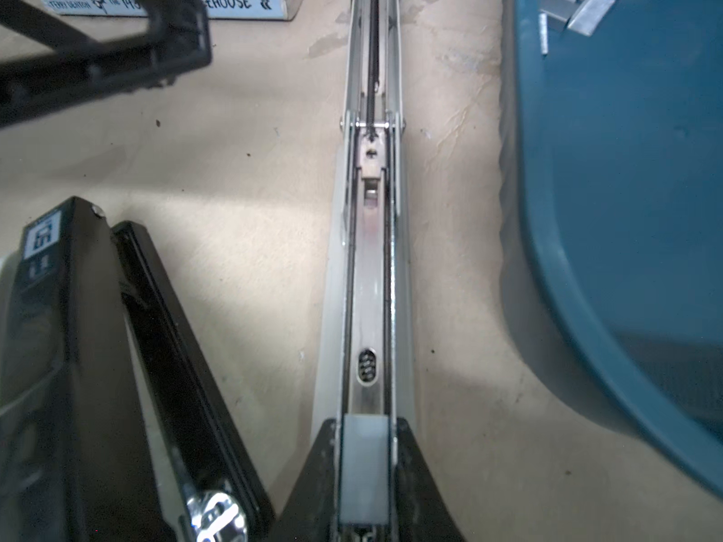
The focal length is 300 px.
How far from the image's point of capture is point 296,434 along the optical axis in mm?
114

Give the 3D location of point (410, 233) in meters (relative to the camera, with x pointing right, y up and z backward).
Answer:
(0.021, 0.015, -0.131)

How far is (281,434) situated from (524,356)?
0.299 feet

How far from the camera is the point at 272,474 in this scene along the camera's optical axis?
0.366 feet

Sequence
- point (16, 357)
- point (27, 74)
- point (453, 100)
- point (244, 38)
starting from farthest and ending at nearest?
point (244, 38), point (453, 100), point (16, 357), point (27, 74)

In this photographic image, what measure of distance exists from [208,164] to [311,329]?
103 millimetres

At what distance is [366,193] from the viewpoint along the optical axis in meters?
0.117

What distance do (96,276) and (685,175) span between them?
225 mm

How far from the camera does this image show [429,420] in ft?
0.356

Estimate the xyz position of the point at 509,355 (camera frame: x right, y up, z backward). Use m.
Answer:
(0.055, -0.029, -0.112)

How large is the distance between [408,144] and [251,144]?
0.270ft

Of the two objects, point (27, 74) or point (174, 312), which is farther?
point (174, 312)

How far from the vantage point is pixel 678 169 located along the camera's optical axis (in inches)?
4.71

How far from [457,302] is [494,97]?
100 mm

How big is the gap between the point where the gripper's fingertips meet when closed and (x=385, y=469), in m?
0.019

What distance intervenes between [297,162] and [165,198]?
0.234ft

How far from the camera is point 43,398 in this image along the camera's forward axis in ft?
0.247

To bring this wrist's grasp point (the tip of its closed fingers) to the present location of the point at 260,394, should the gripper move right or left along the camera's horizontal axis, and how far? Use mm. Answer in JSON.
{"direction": "left", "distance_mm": 40}

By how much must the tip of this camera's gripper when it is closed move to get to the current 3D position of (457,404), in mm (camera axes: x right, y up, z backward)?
(34, 5, -14)

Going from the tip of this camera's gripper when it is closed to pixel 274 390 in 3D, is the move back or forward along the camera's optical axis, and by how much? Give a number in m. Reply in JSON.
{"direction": "forward", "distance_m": 0.026}

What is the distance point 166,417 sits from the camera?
11.8 cm

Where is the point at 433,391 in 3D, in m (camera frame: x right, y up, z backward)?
(0.026, -0.041, -0.111)

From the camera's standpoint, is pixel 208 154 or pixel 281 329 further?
pixel 208 154

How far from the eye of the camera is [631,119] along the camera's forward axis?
12.9 centimetres

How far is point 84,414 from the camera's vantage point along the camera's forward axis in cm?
7.5

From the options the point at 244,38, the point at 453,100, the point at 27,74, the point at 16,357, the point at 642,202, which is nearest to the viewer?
the point at 27,74

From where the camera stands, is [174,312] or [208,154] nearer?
[174,312]
